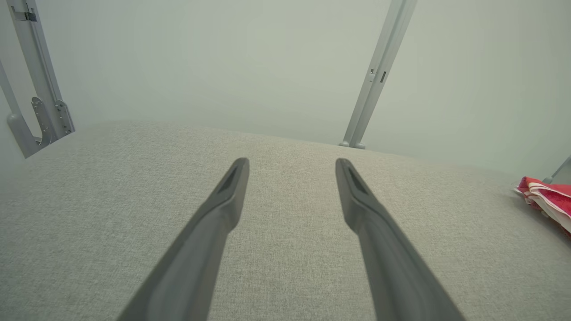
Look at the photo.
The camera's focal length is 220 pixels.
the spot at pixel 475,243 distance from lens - 28 cm
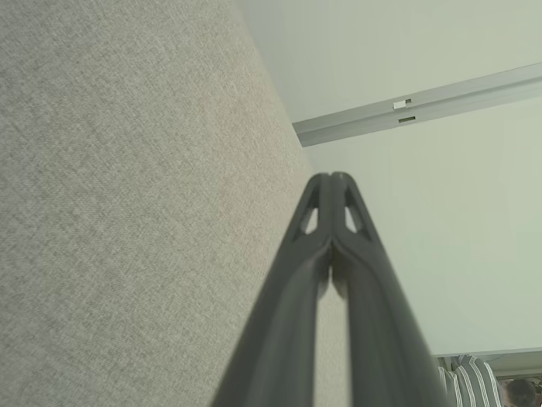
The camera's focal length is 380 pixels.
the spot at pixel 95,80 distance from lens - 19 cm
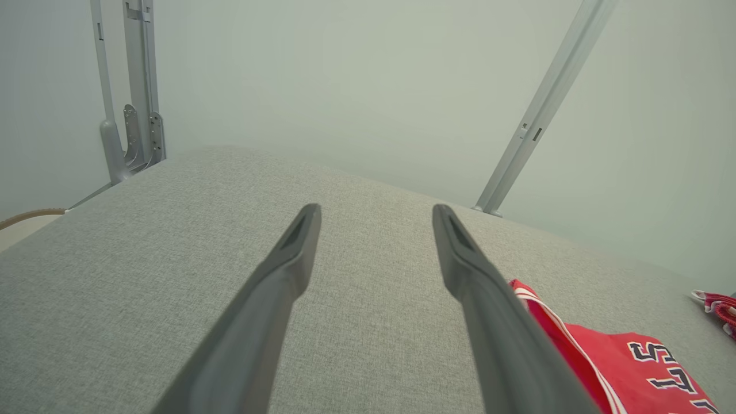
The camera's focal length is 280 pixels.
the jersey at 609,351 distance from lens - 26 cm
